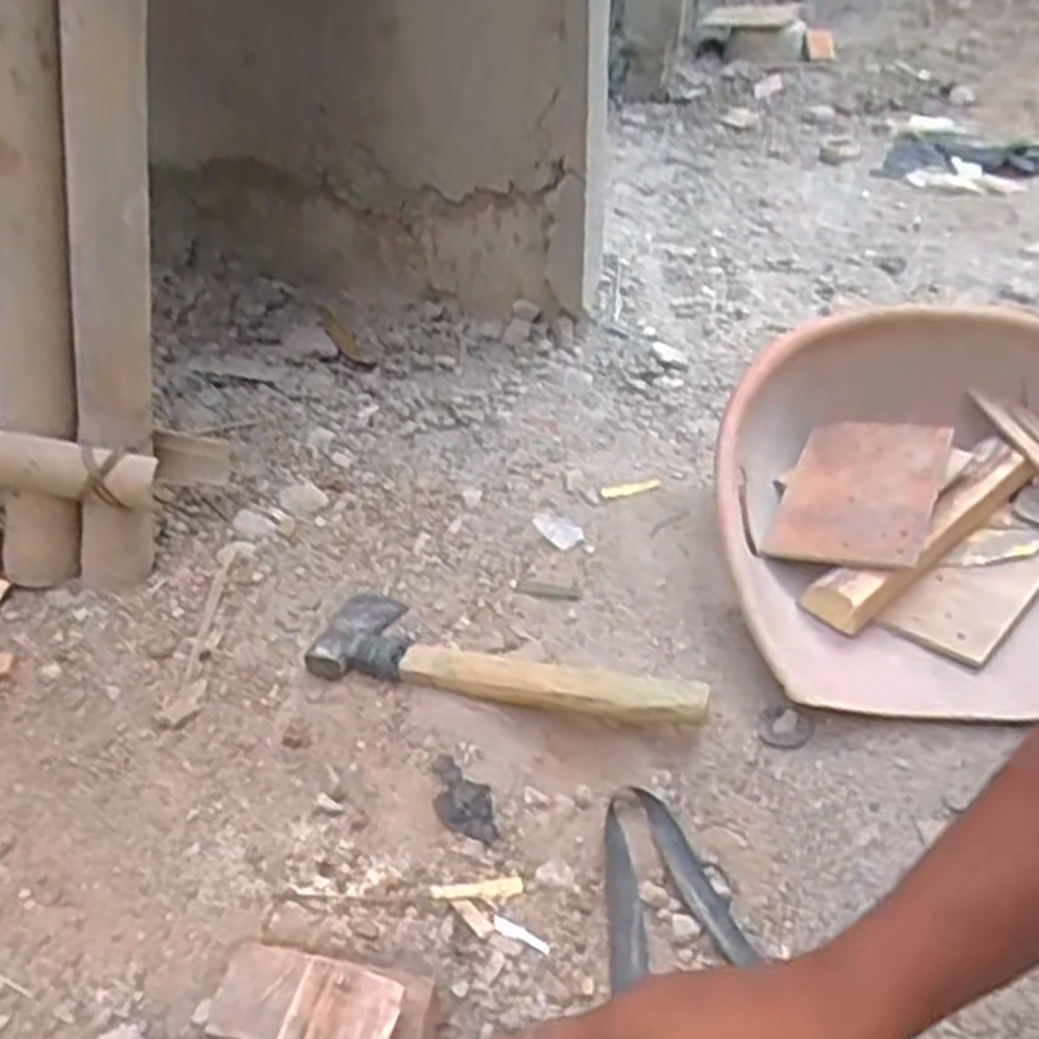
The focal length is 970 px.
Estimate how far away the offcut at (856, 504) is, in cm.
87.2
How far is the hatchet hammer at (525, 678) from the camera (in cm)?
78.2
